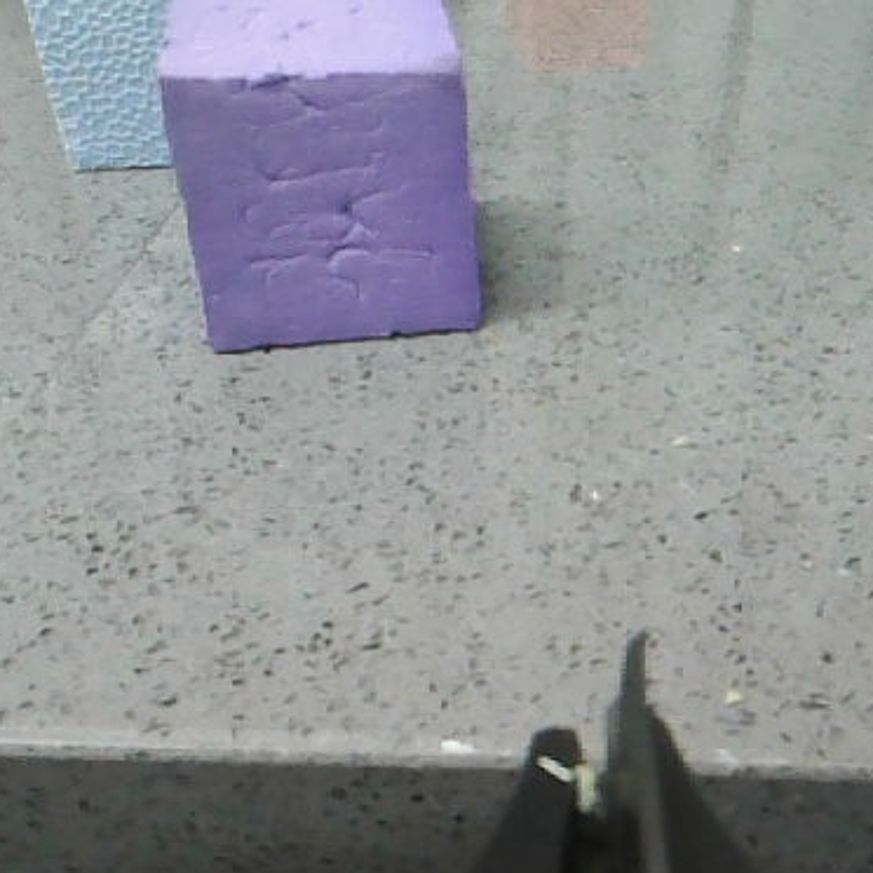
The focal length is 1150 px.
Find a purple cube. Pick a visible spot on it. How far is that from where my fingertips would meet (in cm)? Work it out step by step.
Where the fingertips would meet: pixel (611, 813), depth ≈ 11.7 cm
Purple cube: pixel (315, 102), depth ≈ 22.4 cm
Forward = object depth − fingertip depth = 22.4 − 11.7 = 10.7 cm
Right of the fingertips ≈ -5.4 cm
Down from the fingertips ≈ -10.8 cm
Straight-line distance = √(forward² + right² + down²) = √(10.7² + (-5.4)² + (-10.8)²) = 16.1 cm
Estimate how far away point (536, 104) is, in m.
0.376
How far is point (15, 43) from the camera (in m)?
0.418
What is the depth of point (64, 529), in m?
0.206
